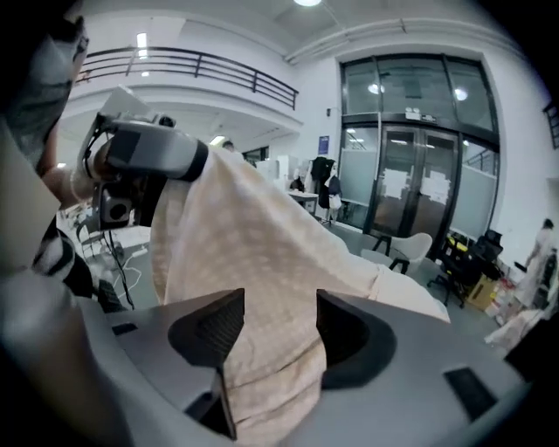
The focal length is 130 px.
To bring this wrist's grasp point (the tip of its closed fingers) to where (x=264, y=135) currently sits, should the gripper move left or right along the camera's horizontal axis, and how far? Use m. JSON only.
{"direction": "left", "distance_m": 0.475}

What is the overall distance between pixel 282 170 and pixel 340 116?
201.4cm

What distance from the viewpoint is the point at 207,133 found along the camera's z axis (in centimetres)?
337.2

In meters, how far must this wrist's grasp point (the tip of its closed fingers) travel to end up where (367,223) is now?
3.274

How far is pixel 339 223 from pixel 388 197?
1.315m

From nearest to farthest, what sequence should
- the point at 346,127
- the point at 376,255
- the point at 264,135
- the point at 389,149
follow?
the point at 376,255 → the point at 389,149 → the point at 346,127 → the point at 264,135

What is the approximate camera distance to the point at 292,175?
11.314 ft

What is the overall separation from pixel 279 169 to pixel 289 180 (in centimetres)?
52.9

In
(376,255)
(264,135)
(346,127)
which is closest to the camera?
(376,255)

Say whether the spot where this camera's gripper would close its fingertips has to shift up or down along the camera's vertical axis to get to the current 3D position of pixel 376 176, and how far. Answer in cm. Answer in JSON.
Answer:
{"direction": "up", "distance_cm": 112.8}

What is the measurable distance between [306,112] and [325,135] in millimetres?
948

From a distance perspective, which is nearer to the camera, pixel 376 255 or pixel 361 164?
pixel 376 255

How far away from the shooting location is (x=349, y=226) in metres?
3.035

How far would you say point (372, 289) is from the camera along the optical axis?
0.314 meters

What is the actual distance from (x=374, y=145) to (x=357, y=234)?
6.606 feet

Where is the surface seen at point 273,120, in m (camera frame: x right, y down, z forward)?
(-0.106, -2.460, 2.560)

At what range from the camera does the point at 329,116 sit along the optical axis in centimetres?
240.6

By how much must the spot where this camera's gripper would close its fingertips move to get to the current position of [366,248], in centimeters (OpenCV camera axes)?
(162.0, 33.1, 204.2)

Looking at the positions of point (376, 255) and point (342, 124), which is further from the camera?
point (342, 124)

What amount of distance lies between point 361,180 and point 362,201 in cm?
48.1

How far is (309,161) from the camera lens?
2.913 m

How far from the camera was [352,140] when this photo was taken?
2.515m

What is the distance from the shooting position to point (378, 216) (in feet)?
8.243

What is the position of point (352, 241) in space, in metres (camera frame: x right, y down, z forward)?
(1.456, 0.275, 2.396)

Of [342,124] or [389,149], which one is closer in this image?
[389,149]

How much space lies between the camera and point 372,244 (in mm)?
2335

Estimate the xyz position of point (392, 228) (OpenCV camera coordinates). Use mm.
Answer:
(2447, 18, 2316)
